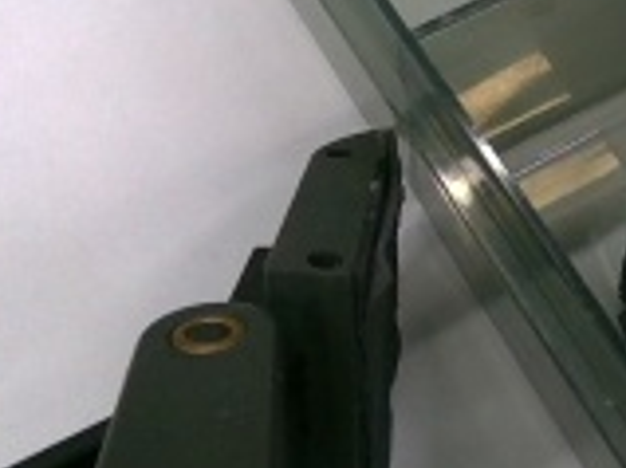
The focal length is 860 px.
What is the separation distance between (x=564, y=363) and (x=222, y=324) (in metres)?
0.03

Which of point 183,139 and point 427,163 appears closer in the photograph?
point 427,163

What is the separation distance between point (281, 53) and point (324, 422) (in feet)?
0.22

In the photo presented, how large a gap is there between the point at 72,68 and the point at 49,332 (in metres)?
0.04

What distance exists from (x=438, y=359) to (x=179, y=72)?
57mm

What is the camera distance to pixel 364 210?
8.0 cm

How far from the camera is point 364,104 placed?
0.394ft

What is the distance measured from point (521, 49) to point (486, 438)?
0.155ft

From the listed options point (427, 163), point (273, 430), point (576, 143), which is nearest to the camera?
point (273, 430)

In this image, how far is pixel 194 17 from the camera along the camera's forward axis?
132mm

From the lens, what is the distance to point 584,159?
114 millimetres

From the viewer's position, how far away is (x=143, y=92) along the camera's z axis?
12.8 centimetres

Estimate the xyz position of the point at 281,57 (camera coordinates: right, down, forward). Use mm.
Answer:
(-4, -26, 127)

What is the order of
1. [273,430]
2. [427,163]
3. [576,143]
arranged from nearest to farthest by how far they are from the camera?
[273,430] → [427,163] → [576,143]

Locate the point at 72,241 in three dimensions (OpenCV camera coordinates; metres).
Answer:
(-0.031, 0.001, 0.121)

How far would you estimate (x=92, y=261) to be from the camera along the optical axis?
11.9cm

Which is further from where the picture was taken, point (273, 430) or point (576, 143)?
point (576, 143)

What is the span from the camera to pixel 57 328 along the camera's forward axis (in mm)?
116

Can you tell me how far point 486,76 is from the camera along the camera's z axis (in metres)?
0.09

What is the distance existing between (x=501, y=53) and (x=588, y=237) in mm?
34

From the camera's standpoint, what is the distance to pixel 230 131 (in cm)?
12.4

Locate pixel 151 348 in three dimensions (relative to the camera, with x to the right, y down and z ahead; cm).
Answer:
(-1.2, 0.9, 6.8)

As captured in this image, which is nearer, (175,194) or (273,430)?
(273,430)
